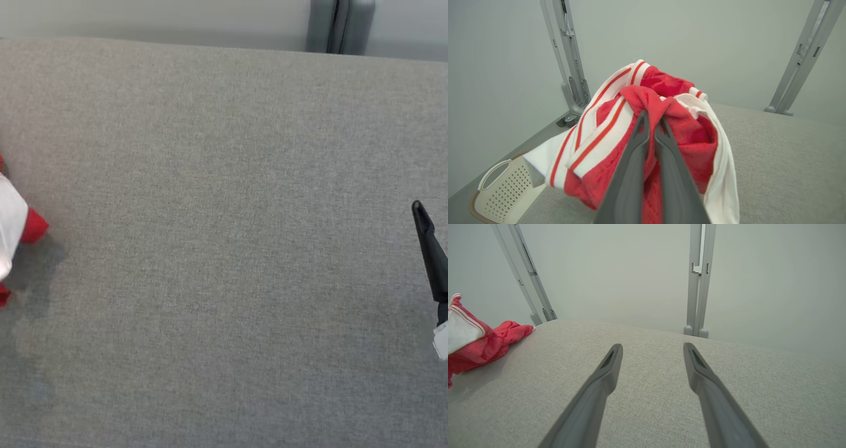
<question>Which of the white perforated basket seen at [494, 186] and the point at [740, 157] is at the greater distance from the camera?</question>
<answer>The white perforated basket seen at [494, 186].</answer>
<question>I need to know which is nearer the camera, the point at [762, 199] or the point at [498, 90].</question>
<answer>The point at [762, 199].</answer>
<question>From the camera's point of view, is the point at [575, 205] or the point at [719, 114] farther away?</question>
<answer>The point at [719, 114].</answer>
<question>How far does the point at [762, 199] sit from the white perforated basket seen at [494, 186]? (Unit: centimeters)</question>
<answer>70.0cm.</answer>
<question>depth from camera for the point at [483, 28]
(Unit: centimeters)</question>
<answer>46.4cm.</answer>
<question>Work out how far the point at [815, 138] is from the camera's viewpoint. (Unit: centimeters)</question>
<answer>29.1cm.</answer>
